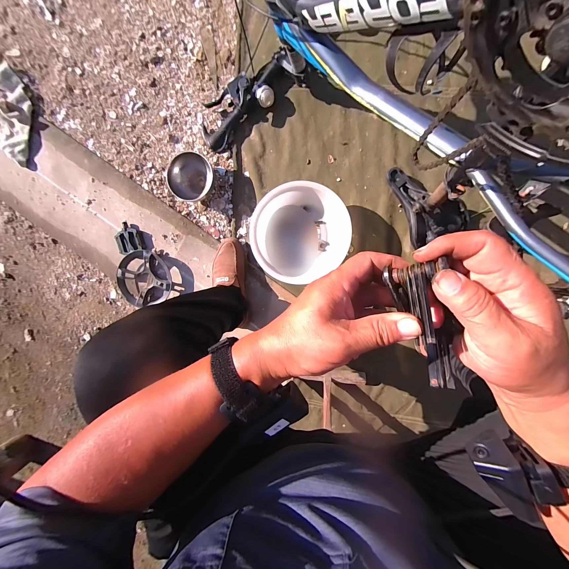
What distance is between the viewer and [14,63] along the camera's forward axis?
650mm

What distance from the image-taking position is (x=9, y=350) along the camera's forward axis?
0.90 metres

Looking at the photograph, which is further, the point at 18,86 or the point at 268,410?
the point at 18,86

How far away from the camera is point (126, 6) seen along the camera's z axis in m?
0.63

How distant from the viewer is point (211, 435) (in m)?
0.22

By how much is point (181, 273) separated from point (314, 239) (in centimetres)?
42.4

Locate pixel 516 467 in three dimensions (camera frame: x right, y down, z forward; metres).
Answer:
(0.177, 0.139, 0.183)

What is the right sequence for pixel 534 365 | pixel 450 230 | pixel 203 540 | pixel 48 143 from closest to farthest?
pixel 534 365 < pixel 203 540 < pixel 450 230 < pixel 48 143

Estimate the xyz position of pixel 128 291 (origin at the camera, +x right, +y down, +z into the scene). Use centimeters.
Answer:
(-49.4, 2.3, 76.2)

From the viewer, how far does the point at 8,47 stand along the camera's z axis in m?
0.65

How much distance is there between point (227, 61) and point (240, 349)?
0.79 metres

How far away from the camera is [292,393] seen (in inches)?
9.58

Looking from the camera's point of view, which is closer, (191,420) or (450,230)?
(191,420)

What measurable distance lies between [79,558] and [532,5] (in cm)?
45.9

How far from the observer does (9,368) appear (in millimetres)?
922

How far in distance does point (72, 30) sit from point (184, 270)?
2.281ft

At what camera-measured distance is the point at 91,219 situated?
73.2 centimetres

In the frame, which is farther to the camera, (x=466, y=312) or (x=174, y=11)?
(x=174, y=11)

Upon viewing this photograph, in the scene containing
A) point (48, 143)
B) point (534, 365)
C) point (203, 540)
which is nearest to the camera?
point (534, 365)

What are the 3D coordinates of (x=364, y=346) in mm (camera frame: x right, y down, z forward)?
(61, 47, 182)

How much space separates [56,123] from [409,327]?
3.361 feet

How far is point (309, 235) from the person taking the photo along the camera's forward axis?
2.184 ft

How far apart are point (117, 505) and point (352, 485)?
20.8 centimetres
